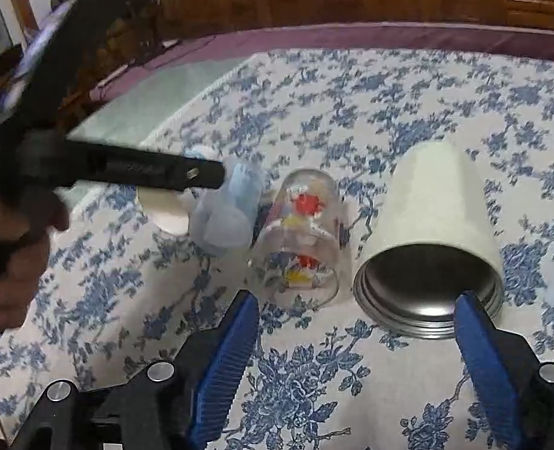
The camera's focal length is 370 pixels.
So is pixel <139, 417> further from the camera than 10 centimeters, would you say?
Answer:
No
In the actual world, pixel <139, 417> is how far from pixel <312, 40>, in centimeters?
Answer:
123.4
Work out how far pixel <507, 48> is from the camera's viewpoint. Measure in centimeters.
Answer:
75.2
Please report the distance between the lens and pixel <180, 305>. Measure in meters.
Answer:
0.320
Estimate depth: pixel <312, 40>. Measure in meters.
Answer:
1.114
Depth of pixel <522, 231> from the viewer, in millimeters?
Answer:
261
